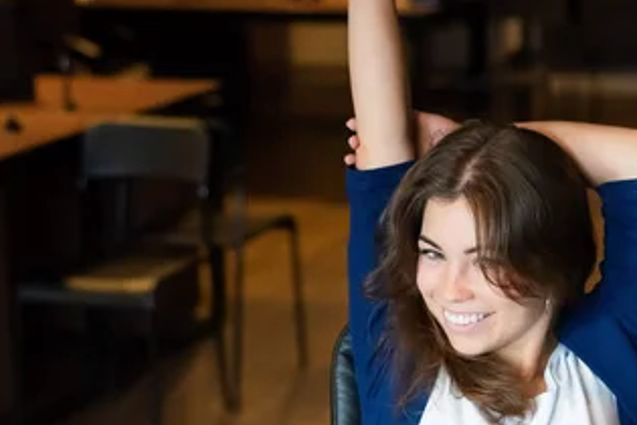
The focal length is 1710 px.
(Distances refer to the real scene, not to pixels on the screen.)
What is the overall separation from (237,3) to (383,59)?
6.13 m

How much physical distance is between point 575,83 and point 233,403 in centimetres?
587

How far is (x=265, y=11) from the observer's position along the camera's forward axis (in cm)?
781

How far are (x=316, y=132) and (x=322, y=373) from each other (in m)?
4.15

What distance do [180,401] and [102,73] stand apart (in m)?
2.88

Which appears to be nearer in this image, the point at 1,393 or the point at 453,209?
the point at 453,209

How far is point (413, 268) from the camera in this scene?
5.67 feet

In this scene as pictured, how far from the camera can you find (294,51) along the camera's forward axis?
35.9ft

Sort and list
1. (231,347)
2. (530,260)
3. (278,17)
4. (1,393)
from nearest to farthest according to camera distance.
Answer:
(530,260)
(1,393)
(231,347)
(278,17)

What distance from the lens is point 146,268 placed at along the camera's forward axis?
459 centimetres

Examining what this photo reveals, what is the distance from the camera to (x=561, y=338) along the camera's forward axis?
1818 millimetres

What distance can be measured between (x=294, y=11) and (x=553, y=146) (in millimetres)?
6072

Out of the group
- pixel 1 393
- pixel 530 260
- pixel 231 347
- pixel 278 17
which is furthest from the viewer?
pixel 278 17

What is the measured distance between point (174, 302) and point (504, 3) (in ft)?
12.2

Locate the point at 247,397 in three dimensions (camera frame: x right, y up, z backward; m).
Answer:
(-0.20, -0.53, -4.86)

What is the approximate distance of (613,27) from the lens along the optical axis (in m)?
8.91

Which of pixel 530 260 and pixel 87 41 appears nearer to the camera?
pixel 530 260

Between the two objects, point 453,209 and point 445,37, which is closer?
point 453,209

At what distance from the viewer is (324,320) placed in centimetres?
561

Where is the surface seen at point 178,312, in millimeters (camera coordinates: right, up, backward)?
(-435, -312, -5342)

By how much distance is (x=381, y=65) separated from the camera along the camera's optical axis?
6.07ft

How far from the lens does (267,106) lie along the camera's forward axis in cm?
998

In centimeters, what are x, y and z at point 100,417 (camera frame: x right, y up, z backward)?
(-60, -57, -472)
